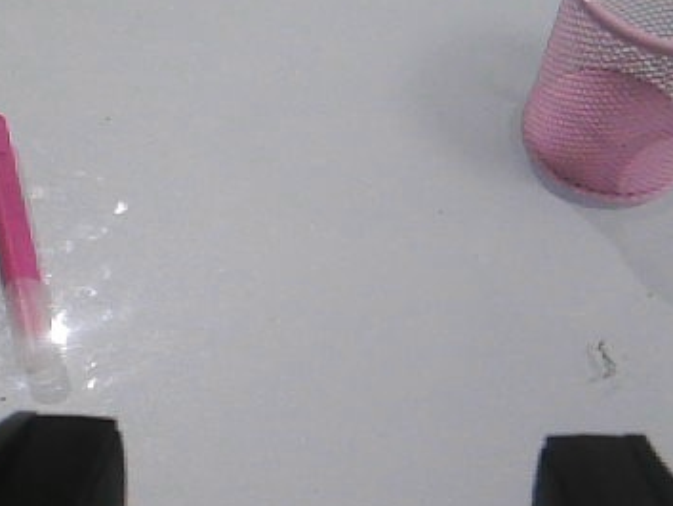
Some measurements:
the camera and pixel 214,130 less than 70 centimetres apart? Yes.
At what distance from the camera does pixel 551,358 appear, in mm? It's about 383 millimetres away.
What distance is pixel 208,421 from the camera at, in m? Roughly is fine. About 0.36 metres from the camera.
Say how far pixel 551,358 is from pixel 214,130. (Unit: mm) approx 188 millimetres
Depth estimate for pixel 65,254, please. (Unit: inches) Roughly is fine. I'd estimate 16 inches.
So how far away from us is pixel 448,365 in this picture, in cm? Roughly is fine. Roughly 38 centimetres from the viewpoint.
